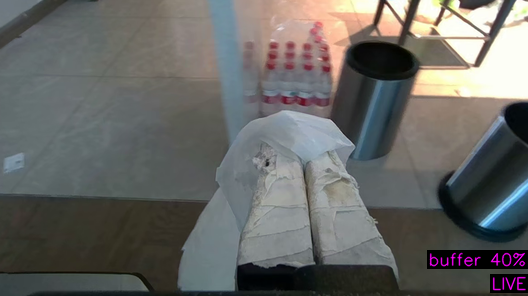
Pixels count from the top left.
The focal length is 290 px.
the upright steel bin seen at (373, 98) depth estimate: 2.6 feet
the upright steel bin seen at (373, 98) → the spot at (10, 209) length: 3.6 feet
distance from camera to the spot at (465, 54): 4.8 feet
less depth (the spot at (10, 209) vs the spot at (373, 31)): The spot at (10, 209)
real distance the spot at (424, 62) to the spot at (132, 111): 4.5 feet
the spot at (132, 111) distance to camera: 3.8 feet
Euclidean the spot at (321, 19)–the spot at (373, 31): 1.0 feet
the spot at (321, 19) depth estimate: 5.7 feet
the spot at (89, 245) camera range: 2.6 feet
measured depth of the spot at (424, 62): 4.6 feet
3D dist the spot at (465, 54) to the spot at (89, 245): 5.9 feet
